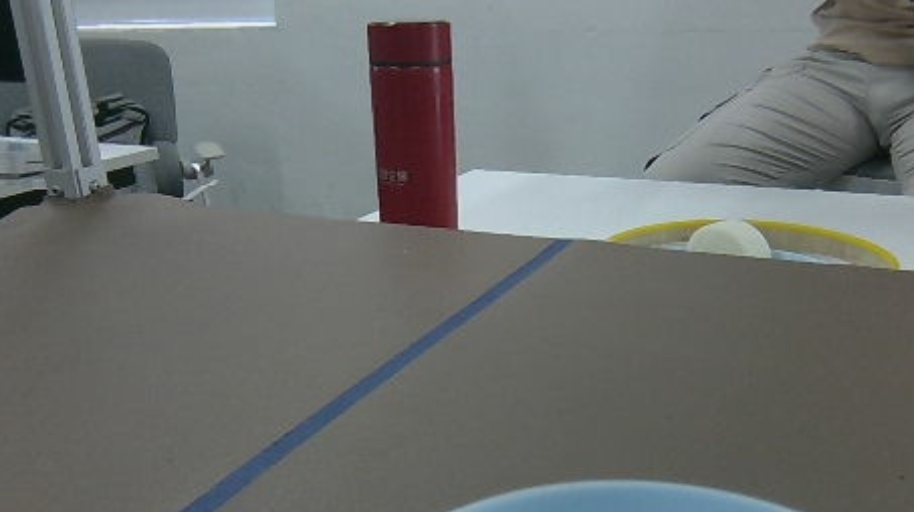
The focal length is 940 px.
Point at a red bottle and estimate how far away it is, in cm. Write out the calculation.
Location: (410, 119)
Opposite edges: (373, 127), (455, 124)
Size in the image = sqrt((455 - 373)**2 + (127 - 124)**2) = 82 px
Real size ~ 6.4 cm
Distance from the camera = focal length * real size / size in the image = 940 * 6.4 / 82 = 73.4 cm
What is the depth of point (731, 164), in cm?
137.8
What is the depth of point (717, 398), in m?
0.372
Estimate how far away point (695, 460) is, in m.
0.327
